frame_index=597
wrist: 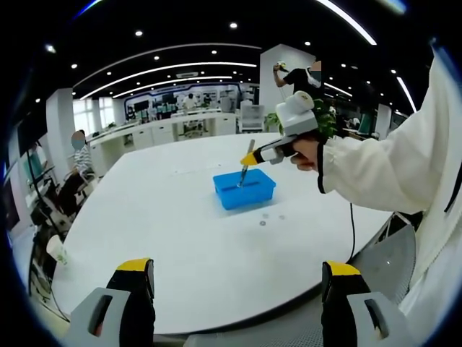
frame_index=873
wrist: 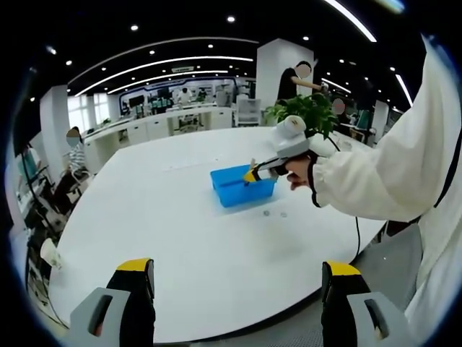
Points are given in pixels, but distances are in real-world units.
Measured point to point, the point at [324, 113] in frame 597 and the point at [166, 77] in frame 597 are 5.89 meters apart.
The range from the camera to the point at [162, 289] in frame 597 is 0.22 meters.
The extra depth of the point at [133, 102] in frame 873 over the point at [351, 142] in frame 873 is 2.50 meters.
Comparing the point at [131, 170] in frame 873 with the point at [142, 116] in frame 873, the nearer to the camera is the point at [131, 170] in frame 873.
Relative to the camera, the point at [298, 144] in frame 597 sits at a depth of 0.25 meters.
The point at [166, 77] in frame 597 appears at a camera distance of 4.02 meters.
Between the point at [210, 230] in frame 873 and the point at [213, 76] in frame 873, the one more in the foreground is the point at [210, 230] in frame 873.
